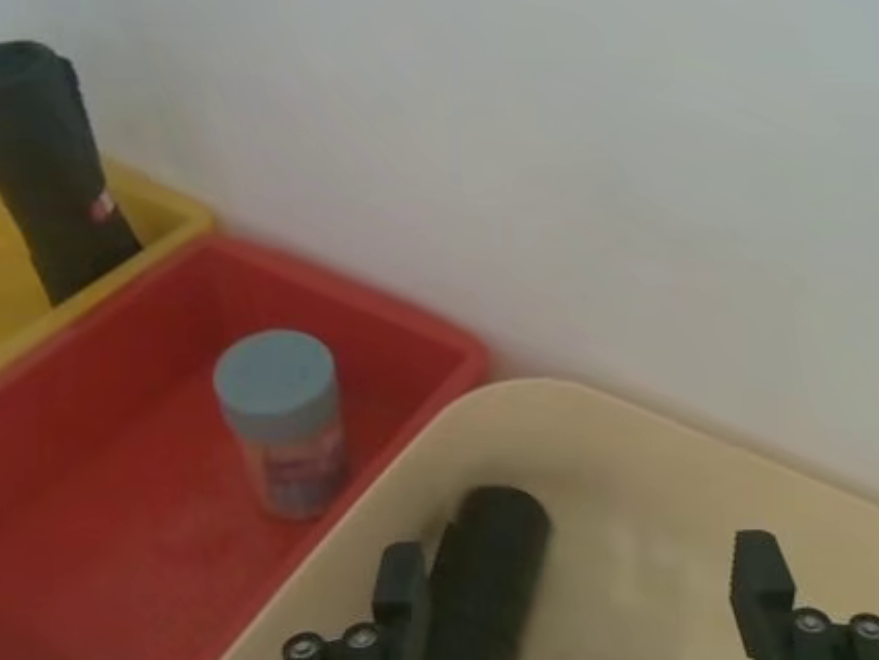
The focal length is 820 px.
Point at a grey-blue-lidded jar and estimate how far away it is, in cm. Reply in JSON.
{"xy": [276, 381], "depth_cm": 33.5}
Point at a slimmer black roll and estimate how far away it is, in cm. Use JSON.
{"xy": [13, 92], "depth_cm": 33.2}
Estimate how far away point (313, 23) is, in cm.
33.3
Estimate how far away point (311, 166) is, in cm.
38.5
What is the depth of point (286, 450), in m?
0.343
